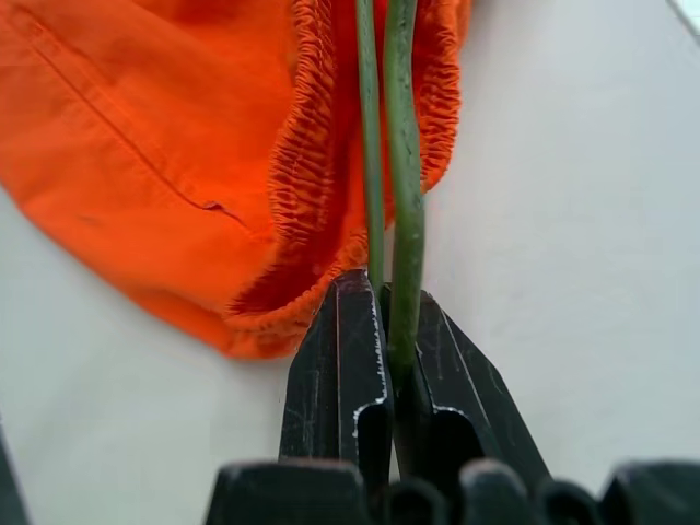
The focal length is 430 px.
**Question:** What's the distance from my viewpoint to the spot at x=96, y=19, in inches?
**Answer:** 6.7 in

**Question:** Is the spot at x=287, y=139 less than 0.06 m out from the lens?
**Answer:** nope

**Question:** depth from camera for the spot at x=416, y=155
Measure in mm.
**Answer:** 65 mm

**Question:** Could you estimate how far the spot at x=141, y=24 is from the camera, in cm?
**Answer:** 17.1 cm

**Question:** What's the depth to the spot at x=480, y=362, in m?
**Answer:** 0.066 m

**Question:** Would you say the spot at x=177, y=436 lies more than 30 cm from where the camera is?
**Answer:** nope

